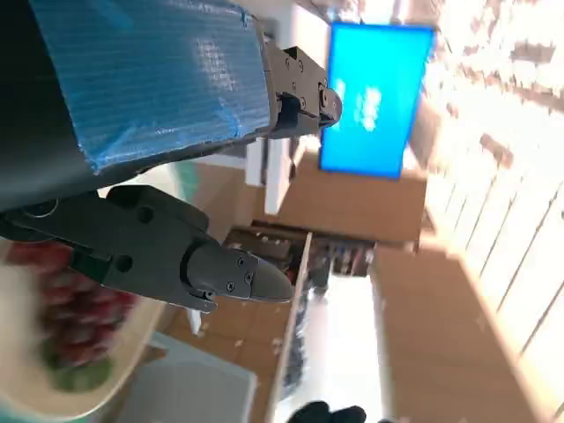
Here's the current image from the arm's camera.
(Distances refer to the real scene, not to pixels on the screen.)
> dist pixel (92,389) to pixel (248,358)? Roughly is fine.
Approximately 183 centimeters
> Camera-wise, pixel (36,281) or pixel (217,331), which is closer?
Pixel (36,281)
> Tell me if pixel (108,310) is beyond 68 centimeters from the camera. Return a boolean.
False
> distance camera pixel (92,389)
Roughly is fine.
Approximately 29 centimeters
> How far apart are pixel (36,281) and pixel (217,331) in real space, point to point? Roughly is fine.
Approximately 198 centimeters
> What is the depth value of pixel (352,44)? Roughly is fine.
Approximately 115 centimeters
